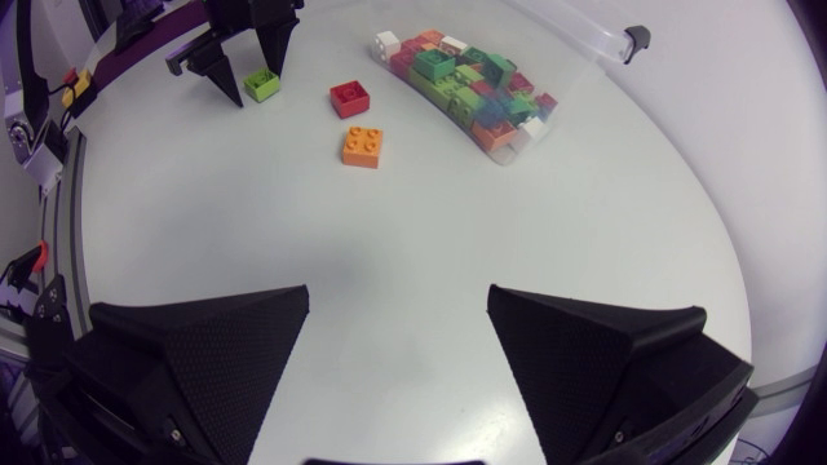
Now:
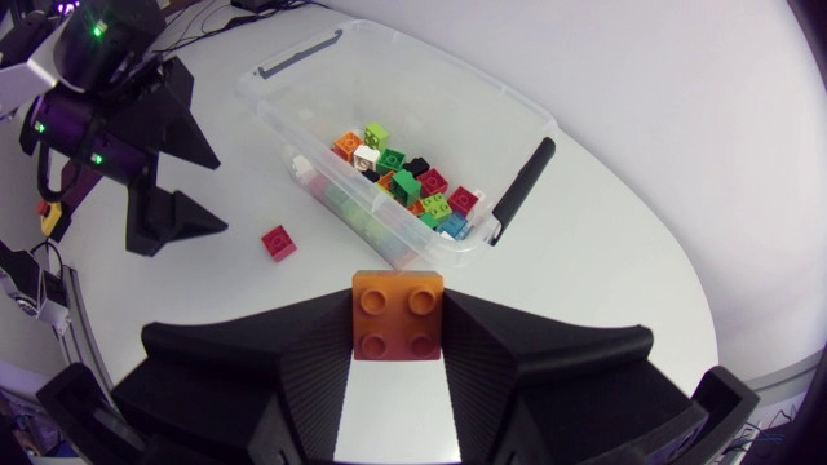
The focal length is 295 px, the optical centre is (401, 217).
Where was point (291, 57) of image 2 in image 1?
out of view
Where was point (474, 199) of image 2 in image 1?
[555, 103]
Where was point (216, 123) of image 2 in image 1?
hidden
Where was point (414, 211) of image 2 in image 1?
[503, 96]
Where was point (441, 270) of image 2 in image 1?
[528, 160]
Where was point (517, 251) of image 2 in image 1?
[597, 167]
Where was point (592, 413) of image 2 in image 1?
on the gripper
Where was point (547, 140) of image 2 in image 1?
[643, 27]
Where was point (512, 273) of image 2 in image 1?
[594, 185]
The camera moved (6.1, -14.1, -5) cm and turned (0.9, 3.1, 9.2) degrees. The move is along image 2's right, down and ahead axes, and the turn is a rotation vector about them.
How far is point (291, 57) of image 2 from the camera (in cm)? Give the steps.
Match in image 1: out of view, so can't triangulate
Depth ≈ 27.7 cm
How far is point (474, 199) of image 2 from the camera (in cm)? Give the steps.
Match in image 1: (555, 103)
Lens distortion: too large to triangulate
Depth ≈ 37.5 cm
